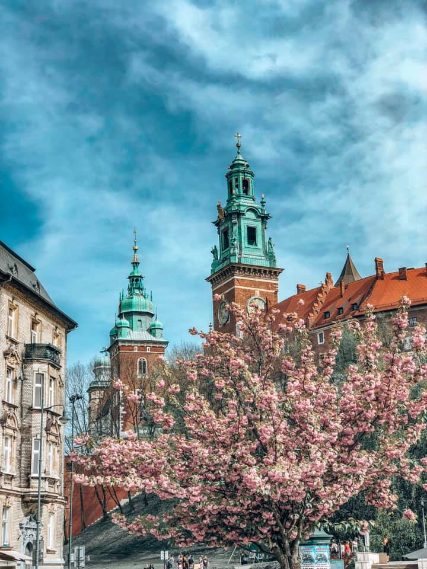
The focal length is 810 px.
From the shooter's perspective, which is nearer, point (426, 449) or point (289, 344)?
point (426, 449)

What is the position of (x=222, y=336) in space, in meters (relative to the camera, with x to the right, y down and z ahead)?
(0.29, 1.73, 27.00)

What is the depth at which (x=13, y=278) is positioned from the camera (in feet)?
120

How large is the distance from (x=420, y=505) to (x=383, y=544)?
13.2ft

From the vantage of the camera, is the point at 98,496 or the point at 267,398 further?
the point at 98,496

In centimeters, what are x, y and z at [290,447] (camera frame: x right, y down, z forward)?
(228, 486, 2408)

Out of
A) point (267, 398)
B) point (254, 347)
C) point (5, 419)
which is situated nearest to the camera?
point (267, 398)

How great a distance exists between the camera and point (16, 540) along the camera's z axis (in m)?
35.4

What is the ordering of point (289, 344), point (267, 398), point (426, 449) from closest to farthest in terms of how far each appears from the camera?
point (267, 398) → point (426, 449) → point (289, 344)

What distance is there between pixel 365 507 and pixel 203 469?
1853cm

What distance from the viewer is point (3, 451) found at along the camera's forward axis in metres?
35.8

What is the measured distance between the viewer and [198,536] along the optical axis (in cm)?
2509

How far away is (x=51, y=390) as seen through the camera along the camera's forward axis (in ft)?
133

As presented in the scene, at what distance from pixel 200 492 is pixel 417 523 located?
70.1 ft

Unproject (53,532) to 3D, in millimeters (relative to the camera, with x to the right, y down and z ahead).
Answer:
(-7849, 12189, 39781)

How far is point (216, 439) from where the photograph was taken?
80.2ft

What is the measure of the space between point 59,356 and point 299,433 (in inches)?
802

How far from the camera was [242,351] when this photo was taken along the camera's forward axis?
27.6m

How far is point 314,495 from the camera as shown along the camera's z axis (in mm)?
24266

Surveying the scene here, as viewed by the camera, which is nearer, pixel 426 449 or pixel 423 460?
pixel 423 460

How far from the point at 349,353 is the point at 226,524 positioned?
4276cm

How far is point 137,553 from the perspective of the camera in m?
63.0

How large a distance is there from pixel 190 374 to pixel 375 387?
19.4ft
